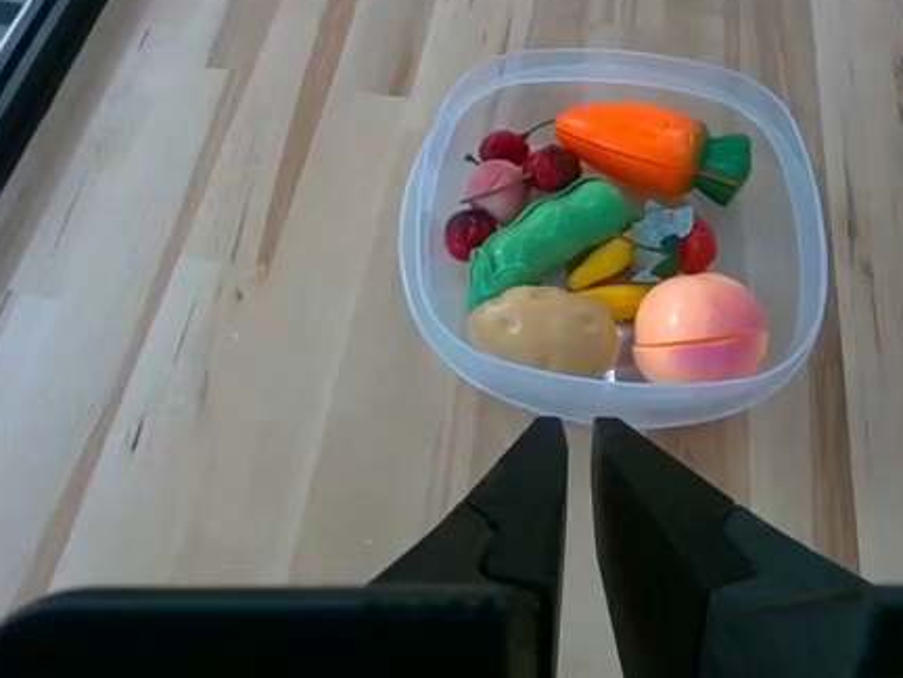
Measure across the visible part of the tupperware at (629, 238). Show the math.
Physical span ≈ 20.7 cm
Endpoints: (403, 216), (825, 258)
Apparent span = √((825 − 403)² + (258 − 216)²) = 424 px
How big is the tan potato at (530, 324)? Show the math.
Physical span ≈ 6.3 cm
Endpoints: (474, 313), (617, 342)
Apparent span = √((617 − 474)² + (342 − 313)²) = 146 px
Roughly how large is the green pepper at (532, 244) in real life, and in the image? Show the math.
Physical span ≈ 7.8 cm
Endpoints: (469, 283), (619, 192)
Apparent span = √((619 − 469)² + (283 − 192)²) = 175 px
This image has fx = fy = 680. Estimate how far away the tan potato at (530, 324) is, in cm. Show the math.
Distance = focal length × physical span / apparent span = 680 × 6.3 / 146 = 29.3 cm
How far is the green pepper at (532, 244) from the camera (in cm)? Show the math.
Distance = focal length × physical span / apparent span = 680 × 7.8 / 175 = 30.3 cm
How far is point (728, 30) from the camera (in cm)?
39.9
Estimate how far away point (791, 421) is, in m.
0.296
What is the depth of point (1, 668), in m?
0.035
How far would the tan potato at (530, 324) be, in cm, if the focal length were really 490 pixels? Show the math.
Distance = focal length × physical span / apparent span = 490 × 6.3 / 146 = 21.1 cm
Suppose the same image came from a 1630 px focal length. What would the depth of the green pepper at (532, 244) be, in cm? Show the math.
Distance = focal length × physical span / apparent span = 1630 × 7.8 / 175 = 72.7 cm
